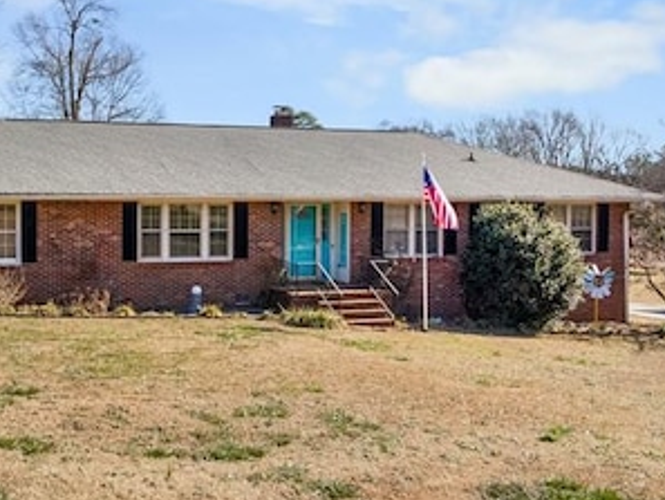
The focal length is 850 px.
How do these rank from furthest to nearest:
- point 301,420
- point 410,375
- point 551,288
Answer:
point 551,288, point 410,375, point 301,420

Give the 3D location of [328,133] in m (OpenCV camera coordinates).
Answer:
(-0.17, -3.29, 23.87)

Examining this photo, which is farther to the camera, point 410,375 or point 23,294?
point 23,294

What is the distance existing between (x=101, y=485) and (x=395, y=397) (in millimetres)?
4358

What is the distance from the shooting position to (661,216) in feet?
89.5

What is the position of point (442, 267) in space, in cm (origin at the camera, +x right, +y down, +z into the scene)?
(251, 40, 2043)

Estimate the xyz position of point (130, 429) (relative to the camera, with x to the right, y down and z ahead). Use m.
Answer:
(-1.92, 1.69, 7.96)

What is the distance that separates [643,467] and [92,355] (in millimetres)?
7011

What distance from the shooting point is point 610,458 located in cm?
803

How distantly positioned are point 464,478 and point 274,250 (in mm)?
12324

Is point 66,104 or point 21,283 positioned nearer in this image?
point 21,283

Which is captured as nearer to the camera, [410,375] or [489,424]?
[489,424]

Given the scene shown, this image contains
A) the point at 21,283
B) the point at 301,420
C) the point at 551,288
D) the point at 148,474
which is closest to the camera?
the point at 148,474

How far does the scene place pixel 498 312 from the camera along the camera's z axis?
19856mm

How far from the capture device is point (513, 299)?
1940cm

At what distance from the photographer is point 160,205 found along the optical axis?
58.8 ft

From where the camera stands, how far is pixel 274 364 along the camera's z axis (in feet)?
38.1

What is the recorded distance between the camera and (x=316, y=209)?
1965 cm

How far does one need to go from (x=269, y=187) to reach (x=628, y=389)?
29.4ft

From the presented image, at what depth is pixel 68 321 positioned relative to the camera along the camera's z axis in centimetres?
1496

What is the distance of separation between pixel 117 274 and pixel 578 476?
39.7 feet

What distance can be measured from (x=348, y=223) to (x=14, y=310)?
25.6 ft

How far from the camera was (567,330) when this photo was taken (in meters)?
20.7
